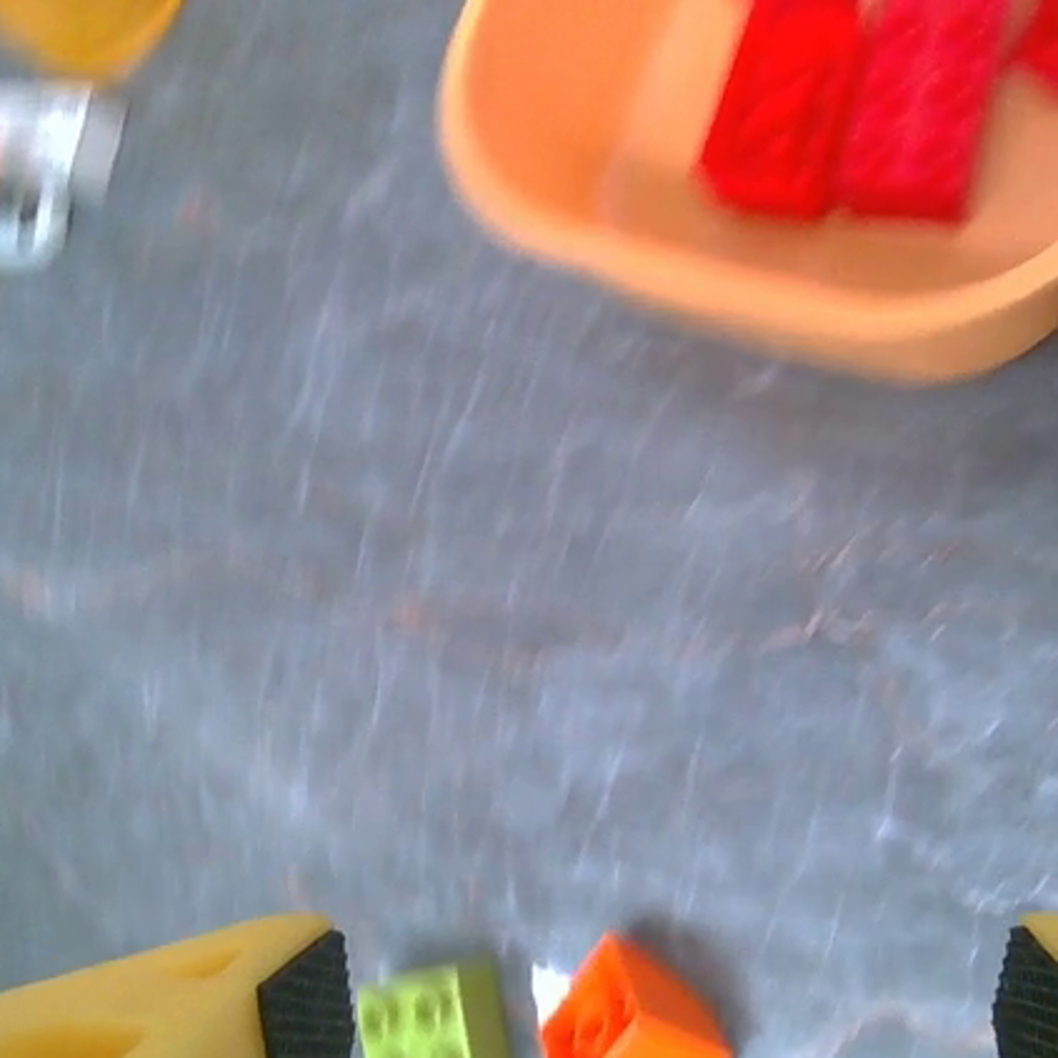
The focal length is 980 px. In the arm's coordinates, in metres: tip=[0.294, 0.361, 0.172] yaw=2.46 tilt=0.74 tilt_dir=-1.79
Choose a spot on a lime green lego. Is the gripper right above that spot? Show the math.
Lime green lego: at (433, 1026)
Going straight down, the gripper lands at: (909, 856)
Gap right in the image ~ -0.115 m
Gap up in the image ~ -0.042 m
Image right, in the arm's axes = (cos(yaw), sin(yaw)) = (cos(2.46), sin(2.46)) = (-0.777, 0.630)
Image up, in the arm's axes = (-sin(yaw), cos(yaw)) = (-0.630, -0.777)
Move = gap right * image right + gap up * image up = -0.115 * (-0.777, 0.630) + (-0.042) * (-0.630, -0.777) = (0.116, -0.040) m
Goal = tip + move = (0.294, 0.361) + (0.116, -0.040) = (0.410, 0.321) m
Length of the move = sqrt(0.116**2 + (-0.040)**2) = 0.123 m
Lined up (within 0.02 m)? 0.123 >= 0.02, so no
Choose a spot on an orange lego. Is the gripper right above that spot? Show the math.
Orange lego: at (634, 1049)
Going straight down, the gripper lands at: (909, 856)
Gap right in the image ~ -0.059 m
Gap up in the image ~ -0.041 m
Image right, in the arm's axes = (cos(yaw), sin(yaw)) = (cos(2.46), sin(2.46)) = (-0.777, 0.630)
Image up, in the arm's axes = (-sin(yaw), cos(yaw)) = (-0.630, -0.777)
Move = gap right * image right + gap up * image up = -0.059 * (-0.777, 0.630) + (-0.041) * (-0.630, -0.777) = (0.072, -0.005) m
Goal = tip + move = (0.294, 0.361) + (0.072, -0.005) = (0.366, 0.356) m
Length of the move = sqrt(0.072**2 + (-0.005)**2) = 0.072 m
Lined up (within 0.02 m)? 0.072 >= 0.02, so no
